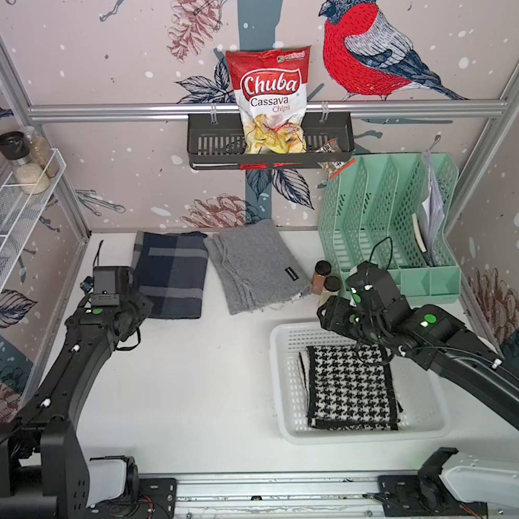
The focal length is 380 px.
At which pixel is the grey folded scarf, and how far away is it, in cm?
(254, 266), 108.8 cm
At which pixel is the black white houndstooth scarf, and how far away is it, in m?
(350, 387), 0.832 m
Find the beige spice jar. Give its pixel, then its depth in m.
(331, 286), 0.970 m
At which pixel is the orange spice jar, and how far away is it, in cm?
(322, 269), 100.7 cm
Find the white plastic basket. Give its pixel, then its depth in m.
(420, 422), 0.827 m
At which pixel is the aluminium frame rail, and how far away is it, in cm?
(184, 113), 92.7 cm
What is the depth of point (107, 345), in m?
0.581
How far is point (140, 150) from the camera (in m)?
1.082
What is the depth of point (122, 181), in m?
1.153
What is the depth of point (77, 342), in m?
0.553
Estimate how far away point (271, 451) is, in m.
0.812
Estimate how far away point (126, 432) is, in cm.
82.9
